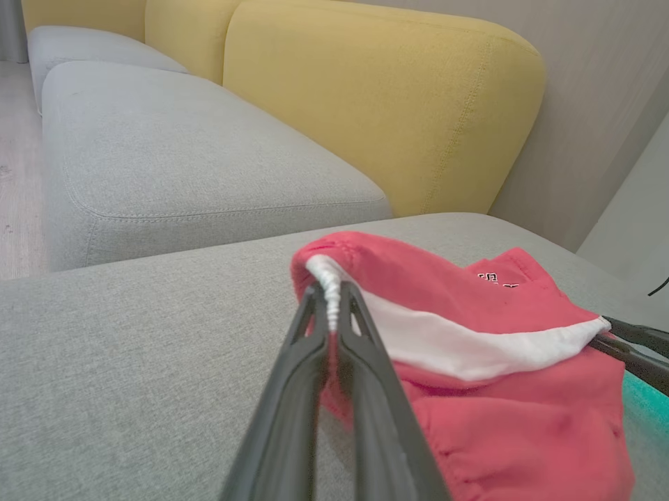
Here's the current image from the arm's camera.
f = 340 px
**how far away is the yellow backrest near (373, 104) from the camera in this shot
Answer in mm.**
It's 791mm away.

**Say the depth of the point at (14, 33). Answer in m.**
The depth is 2.315m.

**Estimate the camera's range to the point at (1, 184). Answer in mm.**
It's roughly 1005mm from the lens.

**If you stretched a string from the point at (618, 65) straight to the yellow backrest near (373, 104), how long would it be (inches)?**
They're about 19.8in apart.

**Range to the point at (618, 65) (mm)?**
The camera is 686mm from the point at (618, 65).

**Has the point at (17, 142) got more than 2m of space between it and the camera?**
No.

